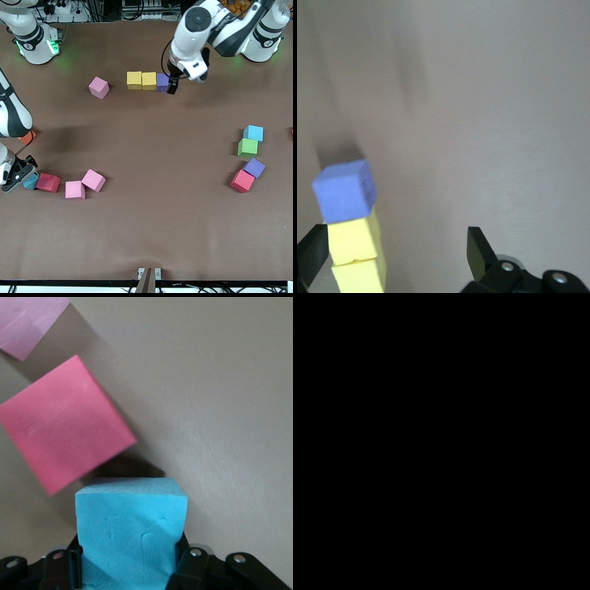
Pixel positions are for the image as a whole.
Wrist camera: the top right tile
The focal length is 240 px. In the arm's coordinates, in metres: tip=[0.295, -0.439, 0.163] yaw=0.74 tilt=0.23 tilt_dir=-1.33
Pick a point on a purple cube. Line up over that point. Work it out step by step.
Purple cube: at (343, 190)
Going straight down, the gripper lands at: (418, 158)
Gap right in the picture ~ -0.088 m
Gap up in the picture ~ -0.022 m
Picture right, in the arm's axes = (cos(yaw), sin(yaw)) = (cos(0.74), sin(0.74)) = (0.738, 0.674)
Picture up, in the arm's axes = (-sin(yaw), cos(yaw)) = (-0.674, 0.738)
Move = gap right * picture right + gap up * picture up = -0.088 * (0.738, 0.674) + (-0.022) * (-0.674, 0.738) = (-0.050, -0.076) m
Goal = tip + move = (0.295, -0.439) + (-0.050, -0.076) = (0.245, -0.515) m
Length of the move = sqrt((-0.050)**2 + (-0.076)**2) = 0.091 m
Lined up already (within 0.02 m)? 0.091 >= 0.02, so no
